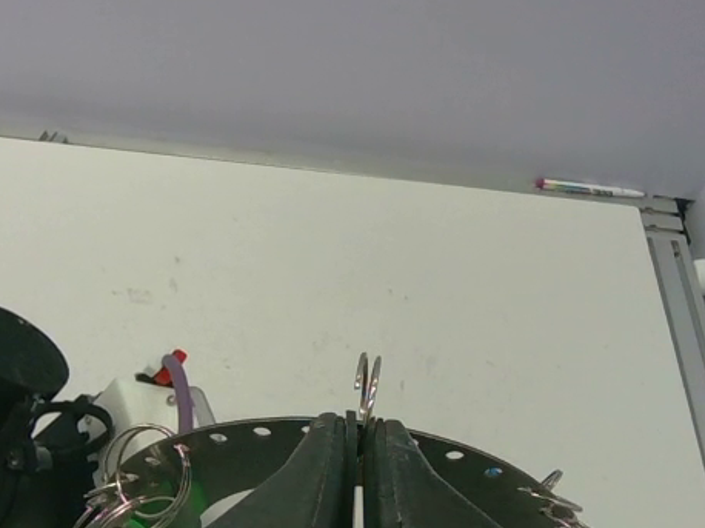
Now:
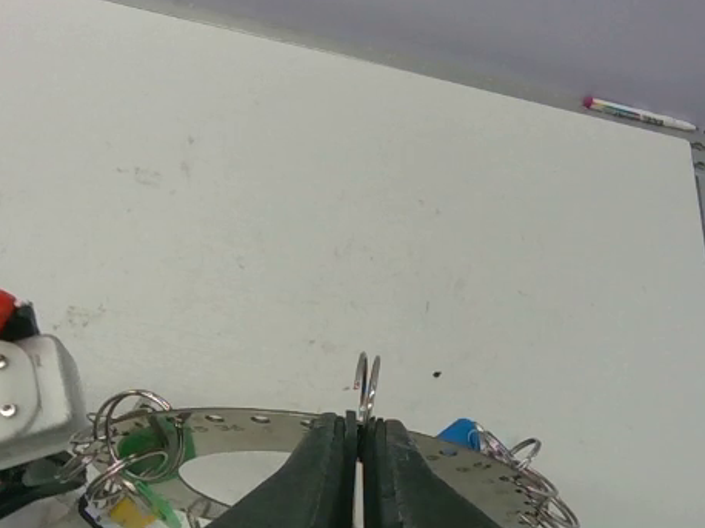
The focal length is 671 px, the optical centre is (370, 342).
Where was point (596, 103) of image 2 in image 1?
[548, 184]
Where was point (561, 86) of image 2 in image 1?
[514, 172]
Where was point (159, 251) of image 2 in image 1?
[152, 361]
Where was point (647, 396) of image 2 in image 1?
[620, 447]
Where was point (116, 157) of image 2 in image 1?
[111, 282]
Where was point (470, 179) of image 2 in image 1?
[434, 265]
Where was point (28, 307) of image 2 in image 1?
moved
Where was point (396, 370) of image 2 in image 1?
hidden
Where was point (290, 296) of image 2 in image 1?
[273, 389]
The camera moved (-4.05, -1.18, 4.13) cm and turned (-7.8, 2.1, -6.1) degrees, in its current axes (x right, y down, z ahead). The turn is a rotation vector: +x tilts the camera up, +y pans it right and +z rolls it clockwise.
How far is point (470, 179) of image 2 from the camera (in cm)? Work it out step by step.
Same point in image 1: (434, 265)
Lens distortion: small
Without the rotation = (434, 265) rotated by (7.8, -2.1, 6.1) degrees = (423, 177)
Shift in x = 423 - 470 = -47 px
Pixels from centre = 423 - 370 = 53 px
Depth = (focal length * move right - pixels from centre * move ahead) / shift = (671 * (-4.05) - 53 * 4.13) / (-47) = (-2717.55 - 218.89) / (-47) = -2936.44 / (-47) = 62.5 cm
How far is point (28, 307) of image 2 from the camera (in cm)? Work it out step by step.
Same point in image 1: it moved, so can't triangulate
Estimated depth ≈ 26.4 cm
